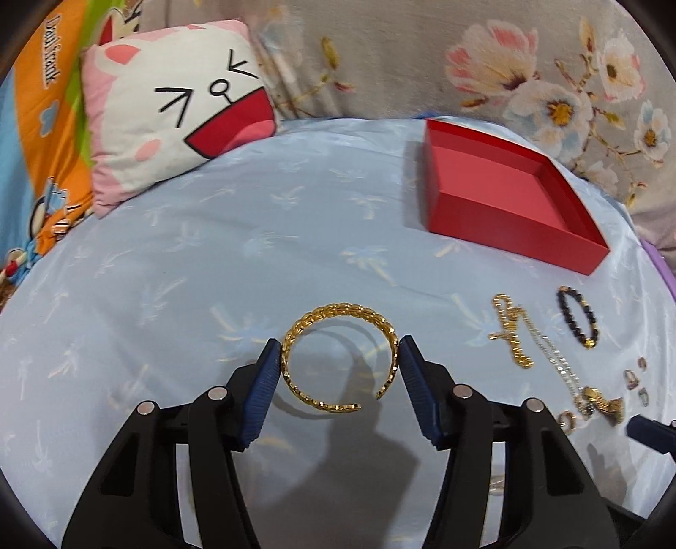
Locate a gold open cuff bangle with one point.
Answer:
[338, 359]

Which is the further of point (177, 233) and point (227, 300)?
point (177, 233)

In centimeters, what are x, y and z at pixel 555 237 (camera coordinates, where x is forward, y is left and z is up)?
(19.7, -22.4, 3.8)

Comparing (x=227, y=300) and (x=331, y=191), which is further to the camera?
(x=331, y=191)

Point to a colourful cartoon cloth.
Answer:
(38, 148)

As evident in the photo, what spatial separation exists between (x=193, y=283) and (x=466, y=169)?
1.254ft

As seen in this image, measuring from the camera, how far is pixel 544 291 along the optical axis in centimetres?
19.3

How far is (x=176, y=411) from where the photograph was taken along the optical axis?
69mm

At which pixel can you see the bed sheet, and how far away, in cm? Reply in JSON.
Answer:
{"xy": [190, 275], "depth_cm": 18.7}

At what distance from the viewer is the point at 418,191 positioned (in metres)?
0.302

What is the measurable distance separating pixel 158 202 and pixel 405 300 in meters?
0.321

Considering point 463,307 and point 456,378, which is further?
point 463,307

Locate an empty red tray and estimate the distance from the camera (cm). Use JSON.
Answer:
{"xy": [524, 237], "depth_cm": 21.1}

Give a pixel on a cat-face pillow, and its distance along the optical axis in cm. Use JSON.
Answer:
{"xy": [182, 106], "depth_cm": 27.0}

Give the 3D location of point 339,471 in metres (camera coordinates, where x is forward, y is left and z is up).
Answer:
(0.101, -0.001, -0.097)

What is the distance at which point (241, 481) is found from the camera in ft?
0.299

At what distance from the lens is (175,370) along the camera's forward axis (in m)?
0.130

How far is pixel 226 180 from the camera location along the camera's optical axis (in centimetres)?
31.1

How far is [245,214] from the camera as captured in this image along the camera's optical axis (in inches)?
9.85

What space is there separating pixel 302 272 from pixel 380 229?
0.092 meters

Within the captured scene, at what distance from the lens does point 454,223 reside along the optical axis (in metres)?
0.228

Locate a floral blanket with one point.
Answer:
[549,63]

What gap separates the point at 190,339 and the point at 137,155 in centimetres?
30.1
